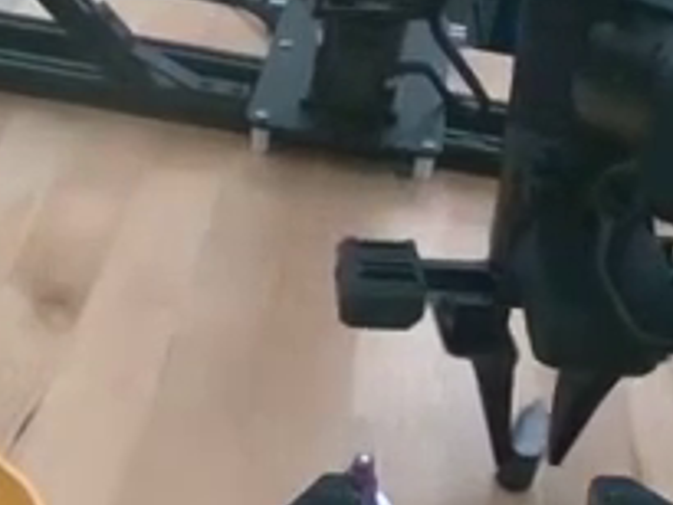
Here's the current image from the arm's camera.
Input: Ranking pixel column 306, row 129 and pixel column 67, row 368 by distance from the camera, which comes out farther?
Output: pixel column 306, row 129
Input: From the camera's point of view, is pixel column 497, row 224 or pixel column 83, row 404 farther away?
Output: pixel column 83, row 404
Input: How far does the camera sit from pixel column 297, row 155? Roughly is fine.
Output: 706 millimeters
